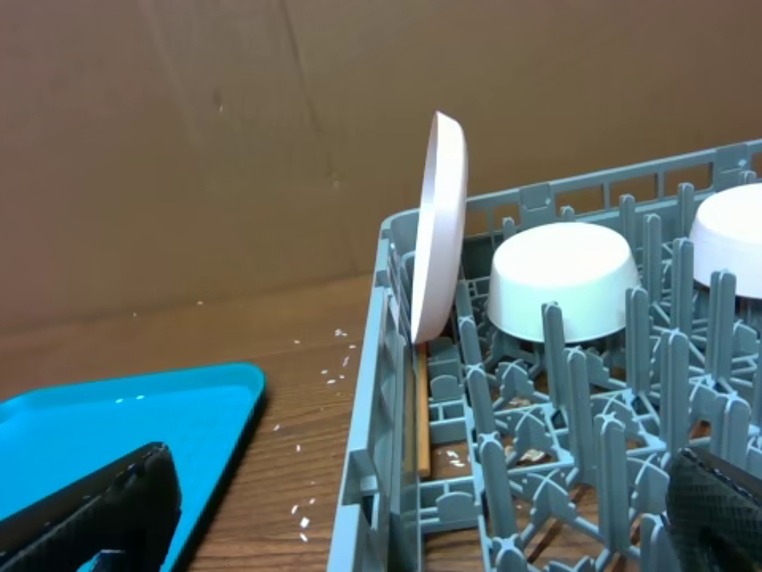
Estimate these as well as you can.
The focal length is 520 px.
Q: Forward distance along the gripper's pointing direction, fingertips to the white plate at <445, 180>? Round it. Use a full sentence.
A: The gripper's remaining advance to be level with the white plate at <445, 180> is 26 cm.
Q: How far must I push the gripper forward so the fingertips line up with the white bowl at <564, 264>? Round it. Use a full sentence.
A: The white bowl at <564, 264> lies ahead of the gripper tips, along the gripper axis, by 26 cm.
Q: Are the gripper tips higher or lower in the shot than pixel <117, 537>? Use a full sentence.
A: In the shot, the gripper tips appear higher than pixel <117, 537>.
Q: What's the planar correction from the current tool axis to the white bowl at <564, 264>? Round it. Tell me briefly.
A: The gripper should go 10 cm right and 6 cm down.
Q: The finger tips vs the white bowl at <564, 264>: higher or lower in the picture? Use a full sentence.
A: The finger tips are lower in the picture.
